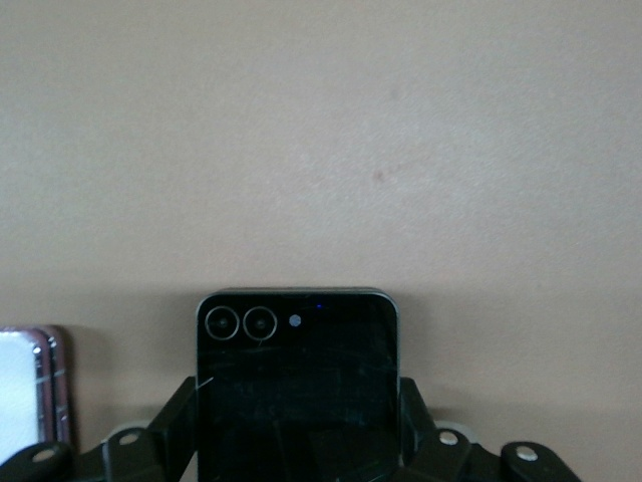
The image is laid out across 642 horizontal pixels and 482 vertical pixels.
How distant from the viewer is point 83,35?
150 millimetres

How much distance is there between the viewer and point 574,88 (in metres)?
0.145

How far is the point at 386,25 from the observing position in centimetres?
14.7

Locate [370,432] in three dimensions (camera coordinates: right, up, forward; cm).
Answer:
(1.6, -6.3, 13.1)

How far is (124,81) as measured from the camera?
15.0 cm

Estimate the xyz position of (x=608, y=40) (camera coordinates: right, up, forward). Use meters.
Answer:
(0.106, 0.076, 0.144)

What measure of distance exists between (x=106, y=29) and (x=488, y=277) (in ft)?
0.575

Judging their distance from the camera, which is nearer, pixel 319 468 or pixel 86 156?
pixel 319 468

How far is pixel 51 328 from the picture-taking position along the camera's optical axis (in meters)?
0.146

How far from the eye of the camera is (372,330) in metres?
0.132

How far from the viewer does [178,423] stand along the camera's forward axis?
0.415ft

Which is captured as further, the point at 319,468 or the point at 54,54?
the point at 54,54

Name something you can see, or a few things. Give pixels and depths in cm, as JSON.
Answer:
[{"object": "lilac phone", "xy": [30, 386], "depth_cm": 13.4}, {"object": "black phone", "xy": [298, 386], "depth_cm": 13.2}]

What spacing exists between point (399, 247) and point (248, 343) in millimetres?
65

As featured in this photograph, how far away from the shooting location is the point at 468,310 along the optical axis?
0.147 metres

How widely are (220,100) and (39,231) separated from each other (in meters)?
0.088

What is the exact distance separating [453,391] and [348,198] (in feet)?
0.274
